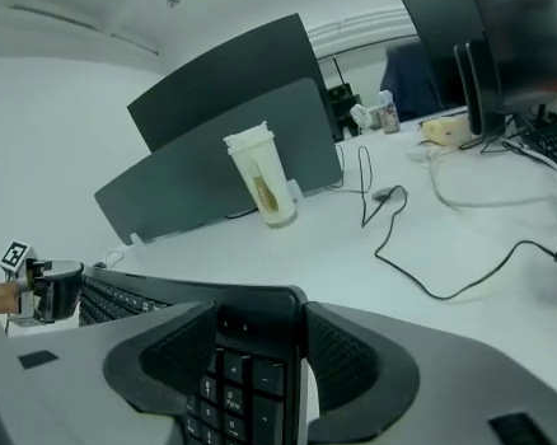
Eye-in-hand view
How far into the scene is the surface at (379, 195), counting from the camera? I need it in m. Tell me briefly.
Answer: The camera sees the surface at (379, 195) at a depth of 0.347 metres.
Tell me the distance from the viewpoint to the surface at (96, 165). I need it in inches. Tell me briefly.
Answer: The estimated depth of the surface at (96, 165) from the camera is 44.7 inches.
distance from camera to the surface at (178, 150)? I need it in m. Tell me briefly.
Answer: Relative to the camera, the surface at (178, 150) sits at a depth of 0.424 metres.
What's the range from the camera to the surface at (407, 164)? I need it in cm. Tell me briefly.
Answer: Along the camera's viewing axis, the surface at (407, 164) is 41.5 centimetres out.
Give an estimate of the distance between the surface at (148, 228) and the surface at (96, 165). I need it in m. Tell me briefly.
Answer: Going straight from the surface at (148, 228) to the surface at (96, 165) covers 1.264 metres.
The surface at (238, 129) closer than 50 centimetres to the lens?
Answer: yep
